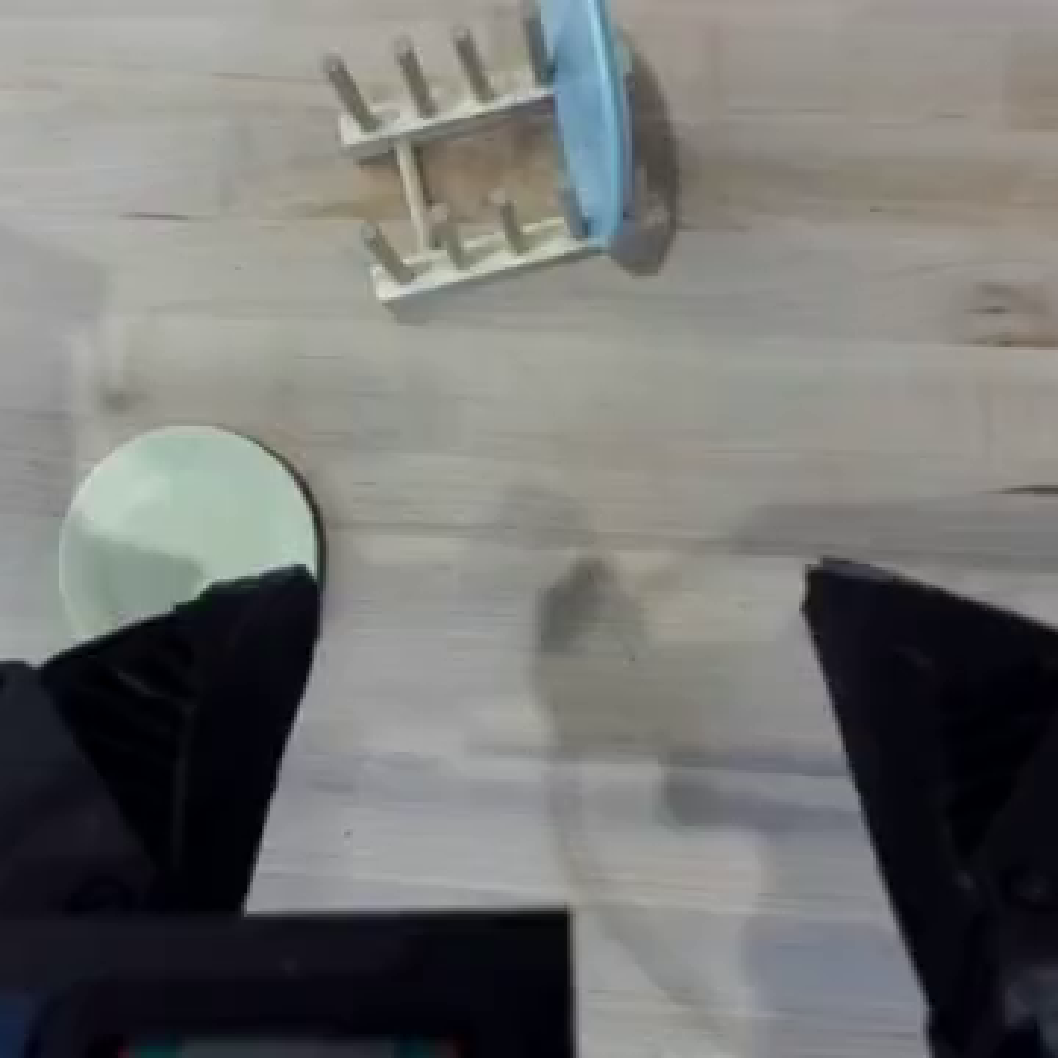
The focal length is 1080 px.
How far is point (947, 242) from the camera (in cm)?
44.4
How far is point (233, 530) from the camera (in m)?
0.466
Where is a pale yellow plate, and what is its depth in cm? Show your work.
Position in the image: (192, 509)
Edge pixels: (60, 550), (301, 484)
Apparent span = √((301 − 60)² + (550 − 484)²) = 250 px
Physical span ≈ 11.2 cm
Distance from the camera = focal length × physical span / apparent span = 1080 × 11.2 / 250 = 48.4 cm
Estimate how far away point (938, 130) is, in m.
0.448
